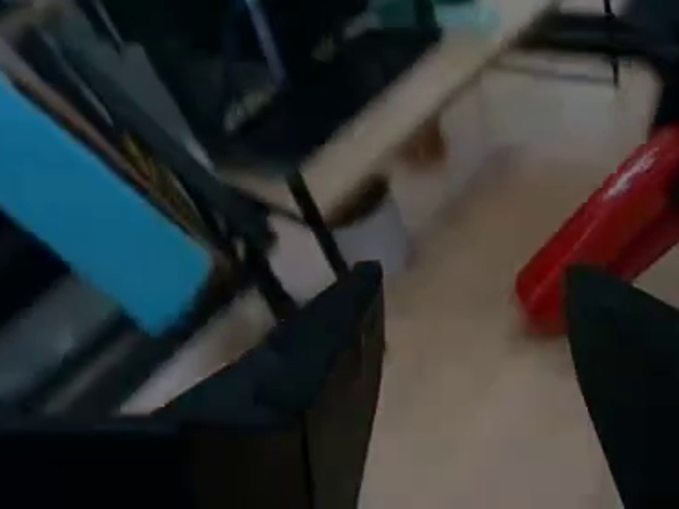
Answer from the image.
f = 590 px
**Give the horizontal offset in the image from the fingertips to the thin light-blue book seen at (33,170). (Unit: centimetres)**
Left 29.4 cm.

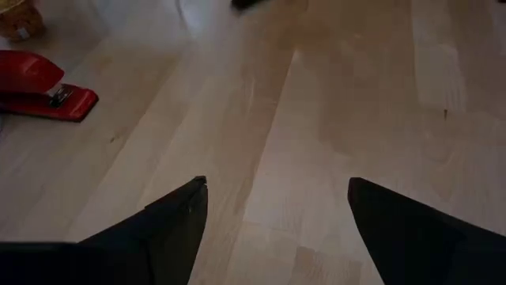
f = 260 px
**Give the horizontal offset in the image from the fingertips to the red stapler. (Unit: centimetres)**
Left 21.4 cm.

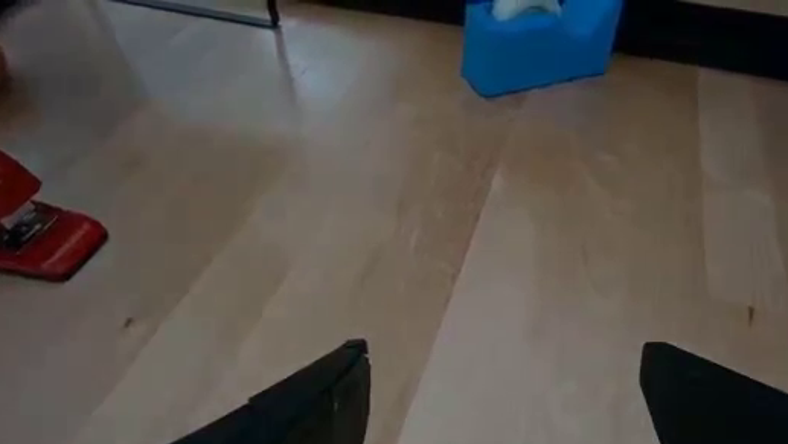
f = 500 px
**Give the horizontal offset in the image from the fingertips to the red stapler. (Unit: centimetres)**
Left 23.2 cm.

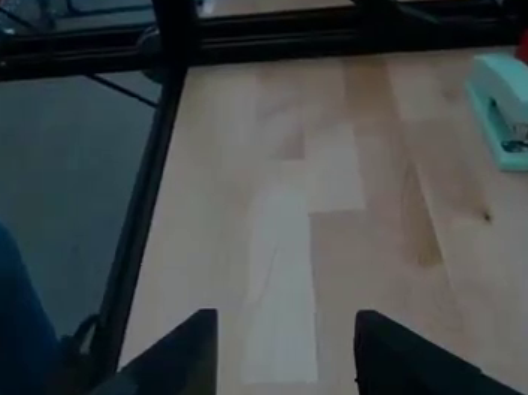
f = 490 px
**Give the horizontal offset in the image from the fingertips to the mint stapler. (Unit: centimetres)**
Right 18.7 cm.

